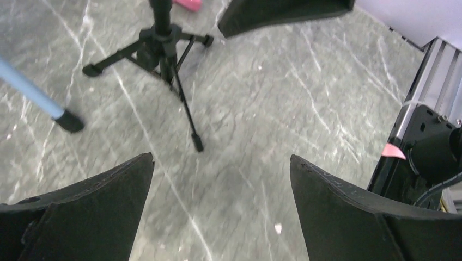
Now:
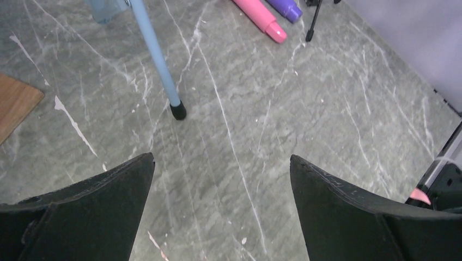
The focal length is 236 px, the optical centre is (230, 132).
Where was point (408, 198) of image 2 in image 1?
[381, 157]
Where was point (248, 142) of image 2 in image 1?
[172, 139]
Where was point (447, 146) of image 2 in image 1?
[413, 87]
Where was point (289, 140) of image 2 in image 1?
[225, 124]
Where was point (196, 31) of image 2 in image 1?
[86, 17]
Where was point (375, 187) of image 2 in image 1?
[340, 154]
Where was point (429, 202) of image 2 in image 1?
[403, 156]
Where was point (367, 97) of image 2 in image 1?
[314, 52]
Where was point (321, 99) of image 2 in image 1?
[259, 66]
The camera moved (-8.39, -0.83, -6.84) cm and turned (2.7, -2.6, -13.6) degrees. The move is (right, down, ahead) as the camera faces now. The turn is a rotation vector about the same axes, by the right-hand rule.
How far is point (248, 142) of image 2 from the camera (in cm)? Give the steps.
Match in image 1: (172, 139)
Lens distortion: small
Without the rotation = (172, 139) rotated by (-2.7, 2.6, 13.6) degrees = (182, 137)
Parallax in x = 182 − 248 = -66 px
Pixels from centre = 182 − 230 = -48 px
Depth = (focal length × move right − pixels from centre × move ahead) ÷ parallax = (236 × (-8.39) − (-48) × (-6.84)) ÷ (-66) = (-1980.04 − 328.32) ÷ (-66) = -2308.36 ÷ (-66) = 35.0 cm
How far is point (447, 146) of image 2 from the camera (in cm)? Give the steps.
Match in image 1: (413, 87)
Lens distortion: small
Without the rotation = (413, 87) rotated by (-2.7, 2.6, 13.6) degrees = (434, 144)
Parallax in x = 434 − 447 = -13 px
Pixels from centre = 434 − 230 = 204 px
Depth = (focal length × move right − pixels from centre × move ahead) ÷ parallax = (236 × (-8.39) − 204 × (-6.84)) ÷ (-13) = (-1980.04 − (-1395.36)) ÷ (-13) = -584.68 ÷ (-13) = 45.0 cm
